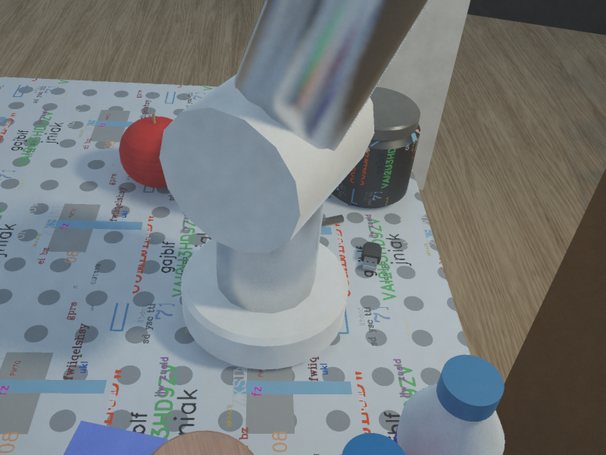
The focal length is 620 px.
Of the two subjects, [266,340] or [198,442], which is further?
[266,340]

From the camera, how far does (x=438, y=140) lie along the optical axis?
2.184 m

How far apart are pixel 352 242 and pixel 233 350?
0.181 meters

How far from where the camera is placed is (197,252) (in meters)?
0.510

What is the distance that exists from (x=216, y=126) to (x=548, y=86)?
8.240 feet

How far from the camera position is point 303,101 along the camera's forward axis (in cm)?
34.0

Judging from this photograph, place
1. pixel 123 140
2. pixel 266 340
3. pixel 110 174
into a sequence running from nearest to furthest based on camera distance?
pixel 266 340 → pixel 123 140 → pixel 110 174

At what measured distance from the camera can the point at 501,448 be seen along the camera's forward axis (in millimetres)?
320

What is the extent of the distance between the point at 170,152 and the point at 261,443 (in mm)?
203

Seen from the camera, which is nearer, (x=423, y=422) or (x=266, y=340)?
(x=423, y=422)

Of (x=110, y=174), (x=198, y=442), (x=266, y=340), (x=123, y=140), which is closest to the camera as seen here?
(x=198, y=442)

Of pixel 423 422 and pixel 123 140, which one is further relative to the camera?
pixel 123 140

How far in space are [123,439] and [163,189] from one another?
31.4cm

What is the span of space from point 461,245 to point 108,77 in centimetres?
145.2

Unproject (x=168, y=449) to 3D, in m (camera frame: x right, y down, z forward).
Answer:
(-0.067, 0.110, 0.310)

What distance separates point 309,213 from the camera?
38.5cm

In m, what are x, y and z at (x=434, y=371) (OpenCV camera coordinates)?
(0.101, 0.111, 0.480)

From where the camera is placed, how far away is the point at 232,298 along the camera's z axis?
467mm

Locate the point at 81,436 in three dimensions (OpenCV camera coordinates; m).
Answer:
(-0.128, 0.120, 0.360)

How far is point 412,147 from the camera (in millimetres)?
595

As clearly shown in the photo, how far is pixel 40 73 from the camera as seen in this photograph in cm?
233.2

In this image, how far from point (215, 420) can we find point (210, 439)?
0.399ft

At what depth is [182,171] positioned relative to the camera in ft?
1.279
